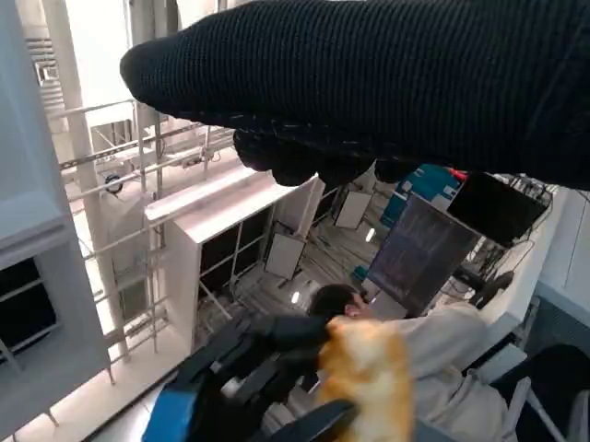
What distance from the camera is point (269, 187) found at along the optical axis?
10.194ft

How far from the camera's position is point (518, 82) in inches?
2.15

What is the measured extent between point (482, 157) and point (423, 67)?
0.059 feet

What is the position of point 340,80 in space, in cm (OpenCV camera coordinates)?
(0.8, -2.4, 6.5)

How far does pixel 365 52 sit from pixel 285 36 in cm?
1.5

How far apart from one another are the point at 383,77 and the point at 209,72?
3.4cm

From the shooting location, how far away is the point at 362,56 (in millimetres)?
63

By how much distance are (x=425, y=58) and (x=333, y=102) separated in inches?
0.66

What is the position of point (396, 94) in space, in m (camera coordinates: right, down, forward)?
(0.017, -0.021, 0.062)

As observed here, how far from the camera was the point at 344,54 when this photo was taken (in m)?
0.064

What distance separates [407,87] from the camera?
0.202 feet

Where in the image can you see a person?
(442, 369)

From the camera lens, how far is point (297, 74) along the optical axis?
0.067 meters

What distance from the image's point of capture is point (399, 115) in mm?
64

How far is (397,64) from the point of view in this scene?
0.200 feet
